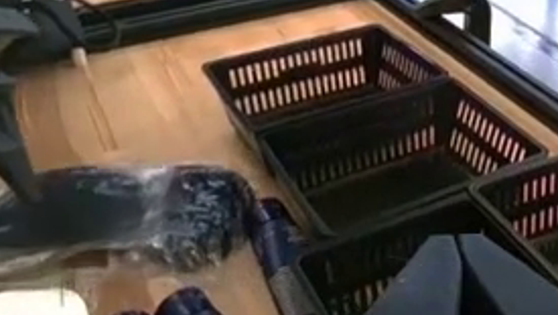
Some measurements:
Prompt: What's the distance from my viewpoint to the point at (548, 47)?
Response: approx. 238.2 cm

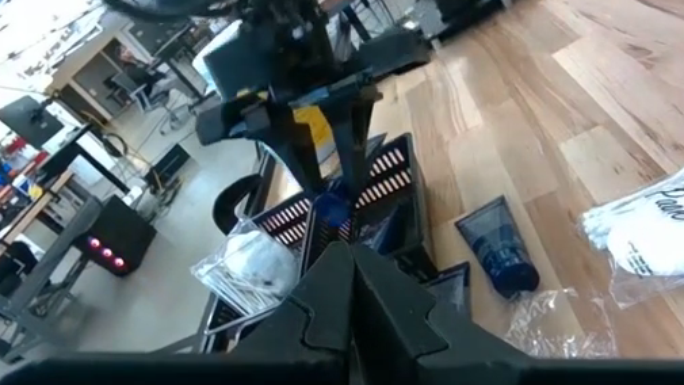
Prompt: What's the distance from my viewpoint to the point at (271, 68)?
Response: approx. 29.2 cm

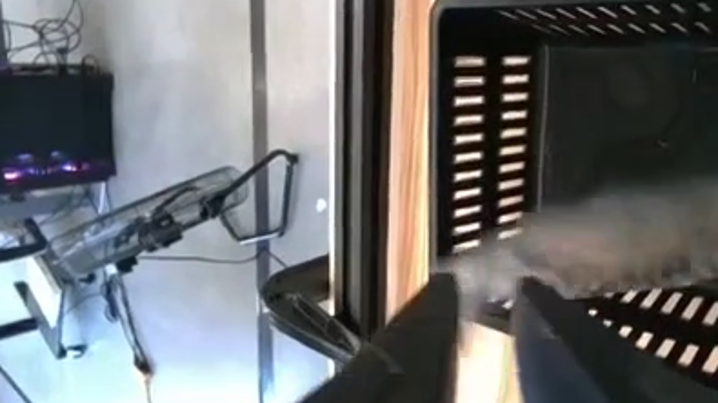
Prompt: What's the distance from my viewpoint to the point at (59, 213)?
Response: approx. 301.3 cm

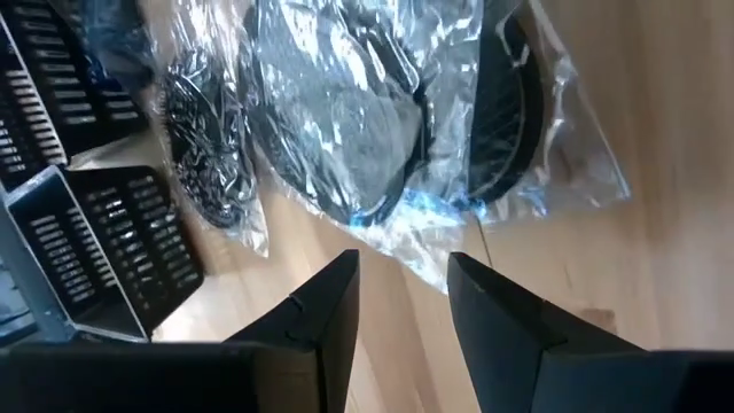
Prompt: What's the distance from my viewpoint to the point at (459, 148)?
Response: approx. 12.7 cm

